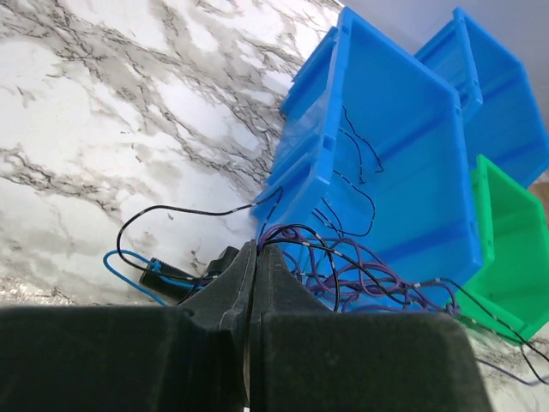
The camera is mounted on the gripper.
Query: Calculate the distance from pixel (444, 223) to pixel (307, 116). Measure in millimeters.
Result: 144 millimeters
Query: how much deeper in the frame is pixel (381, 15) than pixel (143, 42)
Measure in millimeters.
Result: 241 millimeters
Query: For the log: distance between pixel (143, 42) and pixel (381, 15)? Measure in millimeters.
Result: 420 millimeters
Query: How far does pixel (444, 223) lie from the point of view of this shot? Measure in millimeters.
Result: 277 millimeters
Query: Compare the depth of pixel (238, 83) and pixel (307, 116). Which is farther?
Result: Pixel (238, 83)
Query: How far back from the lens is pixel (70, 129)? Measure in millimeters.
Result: 251 millimeters
